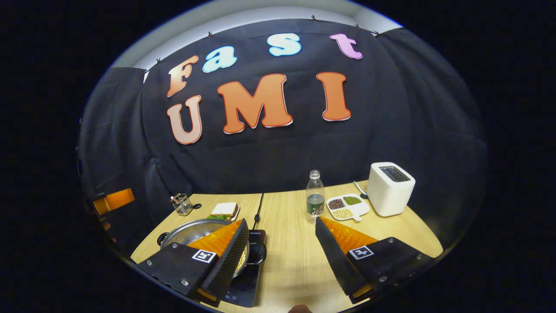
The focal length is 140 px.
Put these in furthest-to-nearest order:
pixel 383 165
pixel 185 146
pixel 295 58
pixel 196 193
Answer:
pixel 196 193 > pixel 185 146 > pixel 295 58 > pixel 383 165

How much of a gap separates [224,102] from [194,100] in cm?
19.6

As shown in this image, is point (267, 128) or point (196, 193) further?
point (196, 193)

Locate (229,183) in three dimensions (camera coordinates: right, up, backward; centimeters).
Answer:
(-29.2, -15.8, -77.2)

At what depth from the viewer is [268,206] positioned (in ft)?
2.000

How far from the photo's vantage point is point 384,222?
1.107 ft

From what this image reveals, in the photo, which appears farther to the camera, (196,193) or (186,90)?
(196,193)

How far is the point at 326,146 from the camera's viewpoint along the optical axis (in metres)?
0.708

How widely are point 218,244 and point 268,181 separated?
68.9cm

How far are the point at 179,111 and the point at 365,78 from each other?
1.125 meters

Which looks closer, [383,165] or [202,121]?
[383,165]

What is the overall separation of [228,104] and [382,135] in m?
0.889

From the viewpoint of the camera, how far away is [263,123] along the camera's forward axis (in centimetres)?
66.3

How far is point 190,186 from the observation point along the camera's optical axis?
0.826 metres

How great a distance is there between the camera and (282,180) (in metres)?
0.771

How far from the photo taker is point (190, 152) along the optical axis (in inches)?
28.18

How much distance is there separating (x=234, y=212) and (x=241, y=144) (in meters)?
0.382

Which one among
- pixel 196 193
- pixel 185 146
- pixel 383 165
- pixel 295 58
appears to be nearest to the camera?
pixel 383 165

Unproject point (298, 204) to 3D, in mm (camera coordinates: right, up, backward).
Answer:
(87, -225, -593)

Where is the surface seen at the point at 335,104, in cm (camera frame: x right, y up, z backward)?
(29.6, 33.0, -63.5)

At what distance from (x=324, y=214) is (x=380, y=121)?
664 millimetres

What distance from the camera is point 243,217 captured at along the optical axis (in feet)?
1.767

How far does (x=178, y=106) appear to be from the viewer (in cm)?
61.7
